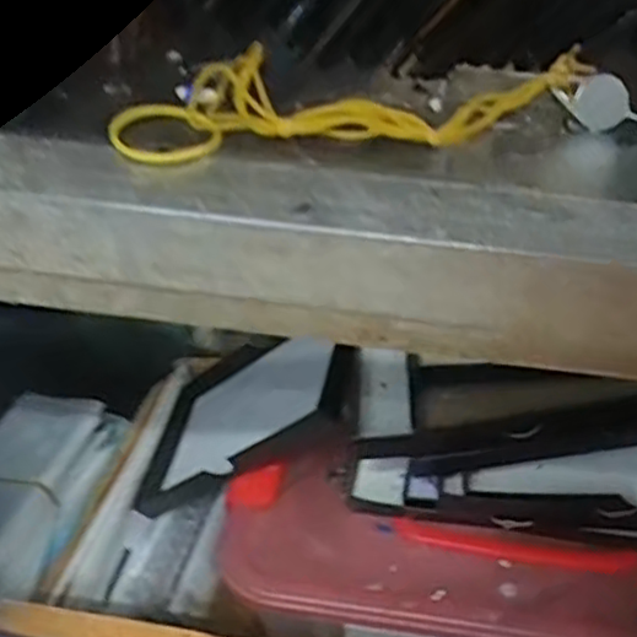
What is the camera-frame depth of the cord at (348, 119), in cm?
21.8
